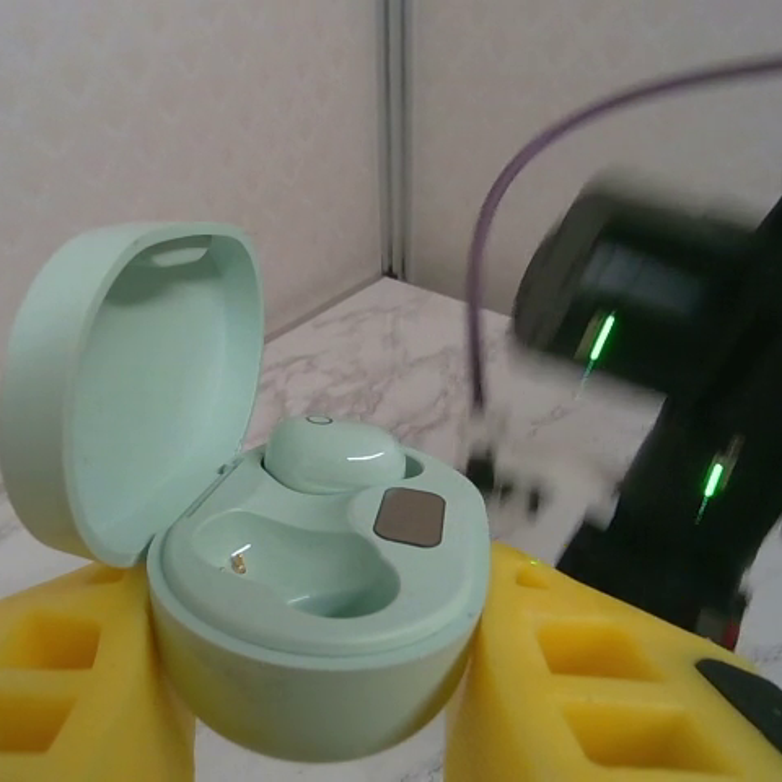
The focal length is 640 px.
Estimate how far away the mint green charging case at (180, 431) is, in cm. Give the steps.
True span: about 5.9 cm
Endpoints: (39, 275), (435, 712)
Span in the image = sqrt((435 - 39)^2 + (712 - 275)^2) = 590 px
Depth = focal length * true span / span in the image = 640 * 5.9 / 590 = 6.4 cm
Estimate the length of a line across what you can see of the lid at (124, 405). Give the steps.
True span: about 3.7 cm
Endpoints: (99, 560), (155, 224)
Span in the image = sqrt((155 - 99)^2 + (560 - 224)^2) = 341 px
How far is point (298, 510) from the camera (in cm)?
8.4
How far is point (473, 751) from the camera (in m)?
0.065
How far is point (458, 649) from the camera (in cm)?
6.3
